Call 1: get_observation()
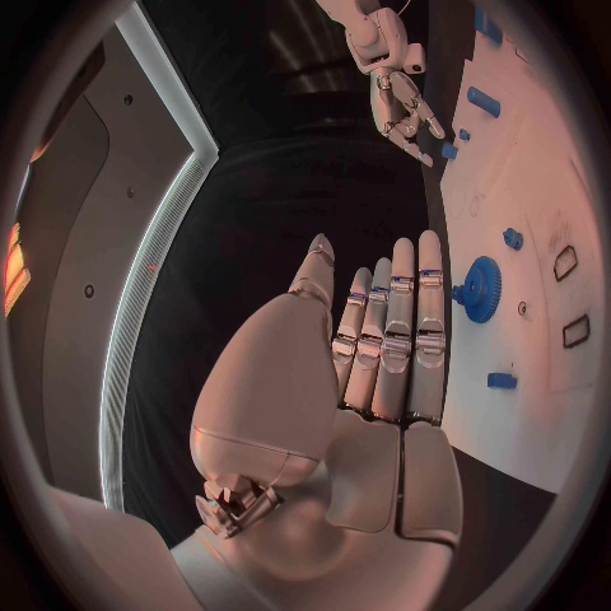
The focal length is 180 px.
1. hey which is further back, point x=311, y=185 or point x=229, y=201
point x=229, y=201
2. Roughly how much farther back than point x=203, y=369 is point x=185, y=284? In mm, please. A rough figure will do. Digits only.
142
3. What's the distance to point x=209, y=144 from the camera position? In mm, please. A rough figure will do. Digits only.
947
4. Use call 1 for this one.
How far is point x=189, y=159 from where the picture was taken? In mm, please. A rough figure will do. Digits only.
873
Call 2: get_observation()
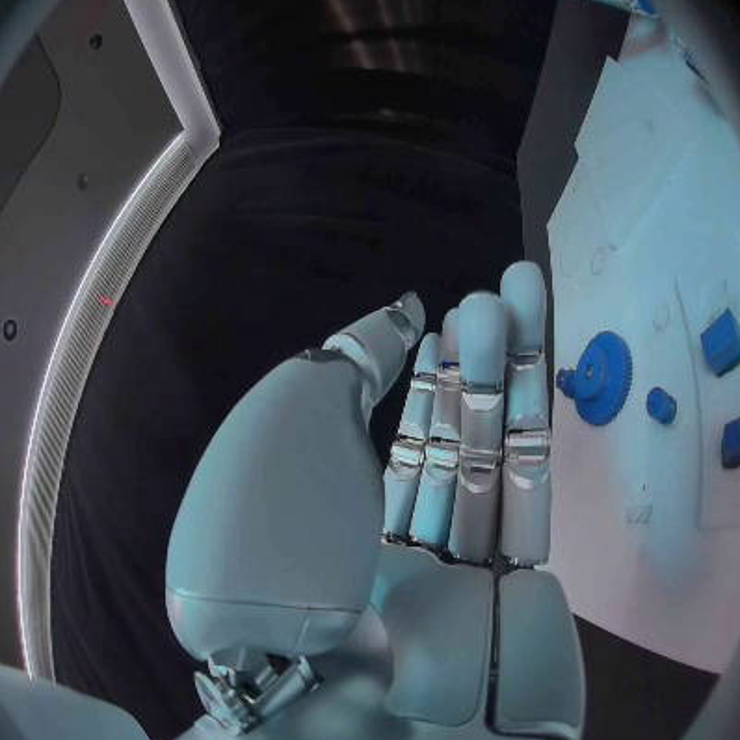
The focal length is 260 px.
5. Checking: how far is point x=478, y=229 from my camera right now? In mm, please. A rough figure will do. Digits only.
637
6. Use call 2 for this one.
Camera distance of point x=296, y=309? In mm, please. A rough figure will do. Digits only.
632
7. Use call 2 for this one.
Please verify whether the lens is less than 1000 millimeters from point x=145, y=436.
yes
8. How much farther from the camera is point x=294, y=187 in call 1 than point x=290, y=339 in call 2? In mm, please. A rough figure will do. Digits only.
127
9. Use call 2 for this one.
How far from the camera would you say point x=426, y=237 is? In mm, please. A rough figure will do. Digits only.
652
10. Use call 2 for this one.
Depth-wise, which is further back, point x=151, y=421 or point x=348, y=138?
point x=348, y=138
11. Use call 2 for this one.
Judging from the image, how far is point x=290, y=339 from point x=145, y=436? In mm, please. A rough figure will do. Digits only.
533
